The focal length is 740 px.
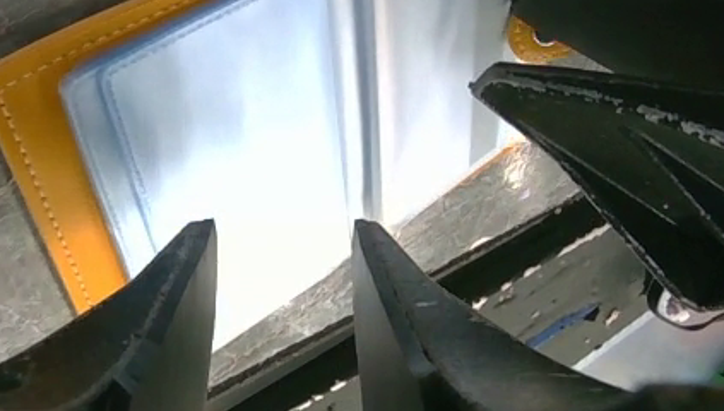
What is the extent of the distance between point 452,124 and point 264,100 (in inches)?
2.77

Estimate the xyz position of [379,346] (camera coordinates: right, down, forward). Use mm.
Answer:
(2, 19, 103)

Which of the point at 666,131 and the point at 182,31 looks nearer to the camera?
the point at 182,31

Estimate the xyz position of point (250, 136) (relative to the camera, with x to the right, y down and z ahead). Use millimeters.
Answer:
(-27, -16, 173)

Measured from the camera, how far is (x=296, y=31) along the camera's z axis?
0.536 feet

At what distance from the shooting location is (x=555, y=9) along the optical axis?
19.5cm

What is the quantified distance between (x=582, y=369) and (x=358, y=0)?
1.176 feet

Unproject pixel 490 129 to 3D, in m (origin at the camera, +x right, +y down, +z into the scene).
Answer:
(0.039, -0.024, 0.236)

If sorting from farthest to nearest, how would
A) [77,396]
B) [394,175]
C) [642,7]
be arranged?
[394,175] → [642,7] → [77,396]

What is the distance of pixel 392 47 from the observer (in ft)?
0.606

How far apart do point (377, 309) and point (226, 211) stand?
0.087 meters

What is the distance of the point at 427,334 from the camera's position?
0.296ft

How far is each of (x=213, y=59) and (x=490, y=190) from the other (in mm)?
145

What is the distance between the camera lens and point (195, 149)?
0.539 feet

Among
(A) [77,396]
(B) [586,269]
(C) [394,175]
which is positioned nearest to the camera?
(A) [77,396]

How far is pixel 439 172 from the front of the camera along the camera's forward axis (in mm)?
231

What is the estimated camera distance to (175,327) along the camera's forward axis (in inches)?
3.58

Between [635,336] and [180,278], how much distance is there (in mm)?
452

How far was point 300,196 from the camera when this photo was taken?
0.197m

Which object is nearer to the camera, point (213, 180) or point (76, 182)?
point (76, 182)

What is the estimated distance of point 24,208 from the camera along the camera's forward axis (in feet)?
0.480

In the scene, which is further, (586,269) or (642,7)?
(586,269)

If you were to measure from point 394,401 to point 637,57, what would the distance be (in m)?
0.141
